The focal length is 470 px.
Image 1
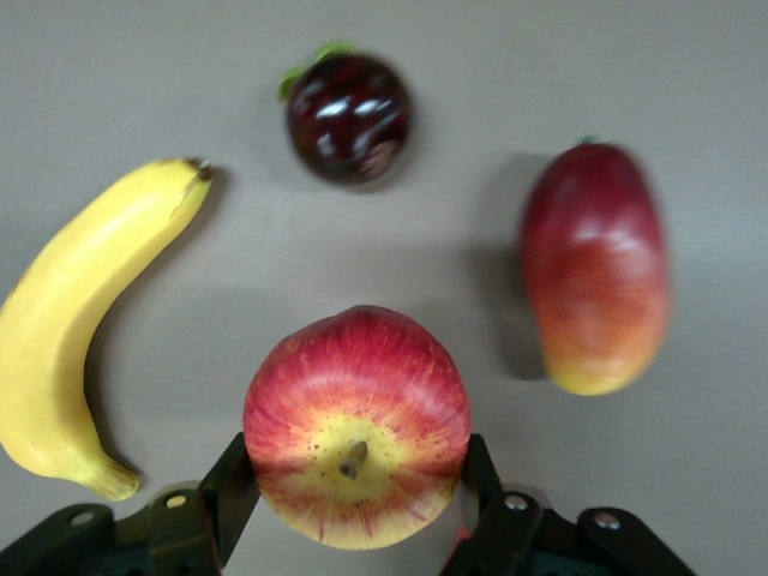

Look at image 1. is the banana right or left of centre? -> Left.
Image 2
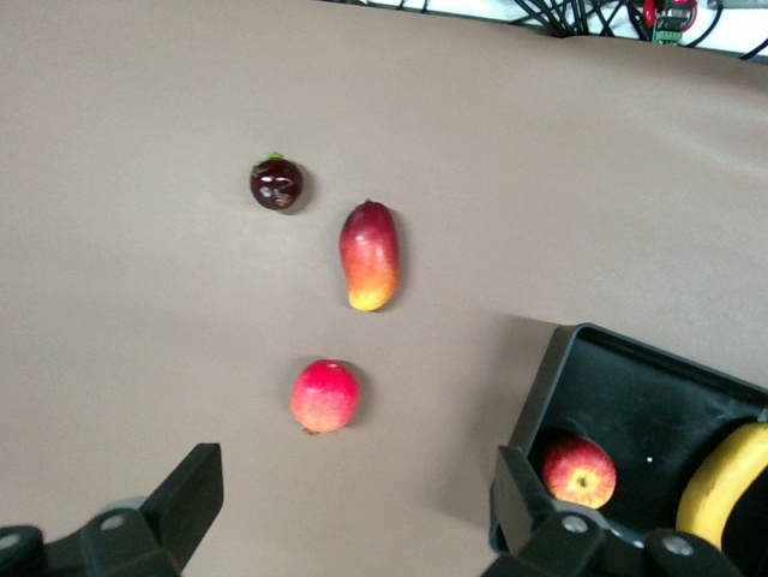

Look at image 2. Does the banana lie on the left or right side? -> Right.
